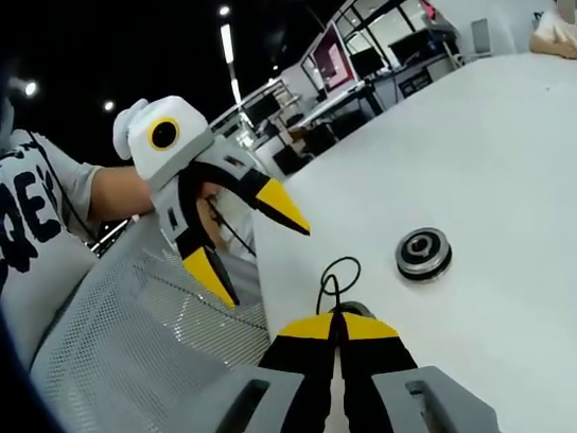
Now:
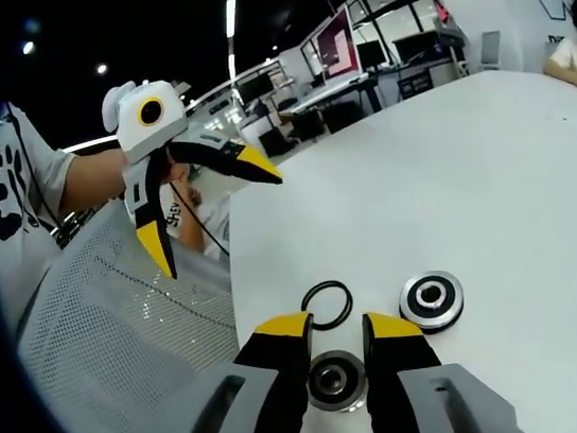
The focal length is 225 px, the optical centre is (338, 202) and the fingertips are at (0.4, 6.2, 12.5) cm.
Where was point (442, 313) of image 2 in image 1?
[430, 258]
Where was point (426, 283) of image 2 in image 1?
[416, 237]
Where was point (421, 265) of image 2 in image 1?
[416, 230]
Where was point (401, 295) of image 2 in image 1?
[396, 250]
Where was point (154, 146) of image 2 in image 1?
[177, 169]
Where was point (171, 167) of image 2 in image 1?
[202, 184]
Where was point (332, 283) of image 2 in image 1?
[345, 258]
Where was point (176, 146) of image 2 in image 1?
[202, 166]
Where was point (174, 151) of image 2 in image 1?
[201, 170]
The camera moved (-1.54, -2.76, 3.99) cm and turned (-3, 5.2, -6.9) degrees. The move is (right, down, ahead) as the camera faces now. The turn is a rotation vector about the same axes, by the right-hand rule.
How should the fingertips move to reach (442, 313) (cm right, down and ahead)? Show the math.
In image 1: (430, 258)
Lens distortion: too large to triangulate
Depth ≈ 11.2 cm
Right of the camera ≈ 6.2 cm
Down from the camera ≈ 6.7 cm
From the fingertips = (right, down, depth) − fingertips = (6.2, 6.7, 11.2) − (0.4, 6.2, 12.5) = (5.8, 0.5, -1.3) cm
Is that point where the fingertips would close? no
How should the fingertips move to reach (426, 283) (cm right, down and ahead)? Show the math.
In image 1: (416, 237)
Lens distortion: too large to triangulate
Depth ≈ 13.1 cm
Right of the camera ≈ 5.8 cm
Down from the camera ≈ 5.3 cm
From the fingertips = (right, down, depth) − fingertips = (5.8, 5.3, 13.1) − (0.4, 6.2, 12.5) = (5.4, -0.9, 0.6) cm
Is that point where the fingertips would close? no
